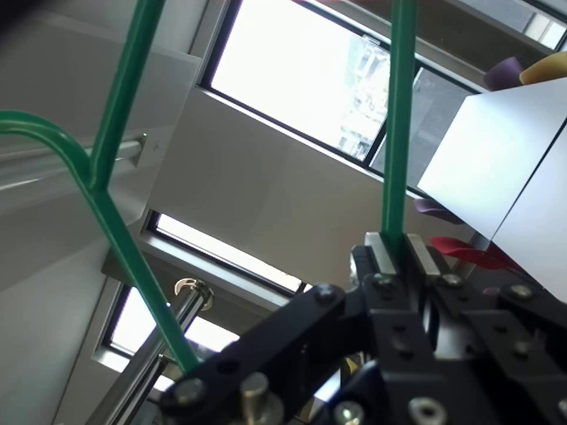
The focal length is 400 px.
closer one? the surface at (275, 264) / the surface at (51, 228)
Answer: The surface at (51, 228)
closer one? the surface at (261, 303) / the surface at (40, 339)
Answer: The surface at (40, 339)
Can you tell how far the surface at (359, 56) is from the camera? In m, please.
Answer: 3.46m
